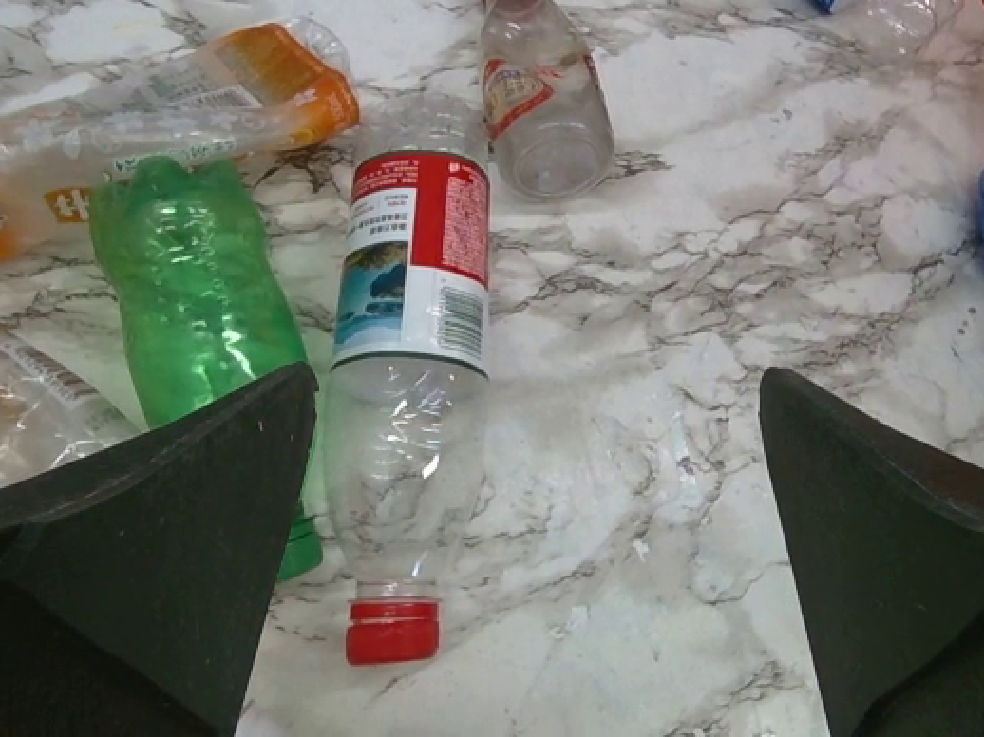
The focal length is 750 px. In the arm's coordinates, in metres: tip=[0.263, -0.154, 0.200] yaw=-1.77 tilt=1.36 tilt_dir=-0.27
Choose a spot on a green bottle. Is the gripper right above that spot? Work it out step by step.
Green bottle: pixel (177, 234)
Spot straight below the gripper: (426, 522)
Offset right in the image ≈ -0.103 m
Offset up in the image ≈ 0.088 m
Image right, in the arm's axes = (cos(yaw), sin(yaw)) = (cos(-1.77), sin(-1.77)) = (-0.198, -0.980)
Image up, in the arm's axes = (-sin(yaw), cos(yaw)) = (0.980, -0.198)
Move = offset right * image right + offset up * image up = -0.103 * (-0.198, -0.980) + 0.088 * (0.980, -0.198) = (0.107, 0.084) m
Goal = tip + move = (0.263, -0.154) + (0.107, 0.084) = (0.370, -0.070) m
Distance to move = sqrt(0.107^2 + 0.084^2) = 0.136 m
Lined up (within 0.02 m)? 0.136 >= 0.02, so no
